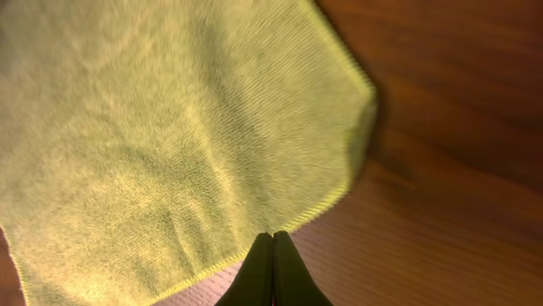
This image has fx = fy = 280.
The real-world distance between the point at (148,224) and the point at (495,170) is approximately 20.6 centimetres.
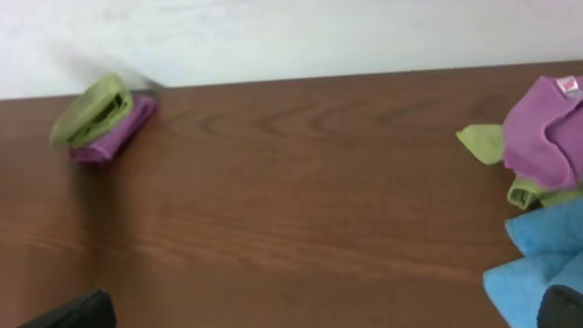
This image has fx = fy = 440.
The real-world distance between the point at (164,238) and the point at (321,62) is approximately 38.4 centimetres.
